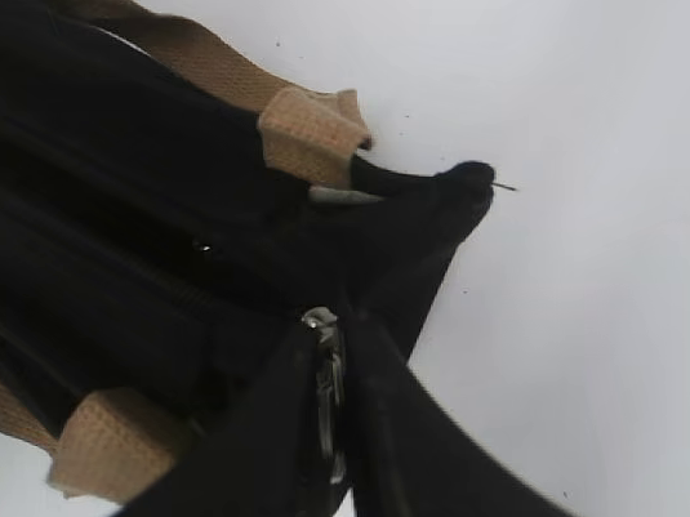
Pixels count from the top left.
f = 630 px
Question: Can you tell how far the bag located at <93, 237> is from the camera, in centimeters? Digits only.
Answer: 14.9

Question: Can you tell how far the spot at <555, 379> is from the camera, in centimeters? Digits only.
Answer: 32.8

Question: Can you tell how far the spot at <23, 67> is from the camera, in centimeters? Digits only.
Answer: 16.9

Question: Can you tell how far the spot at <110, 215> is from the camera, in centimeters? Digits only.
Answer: 15.7

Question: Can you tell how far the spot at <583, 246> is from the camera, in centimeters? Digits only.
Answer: 33.4

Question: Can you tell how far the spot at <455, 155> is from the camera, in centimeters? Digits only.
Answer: 34.3

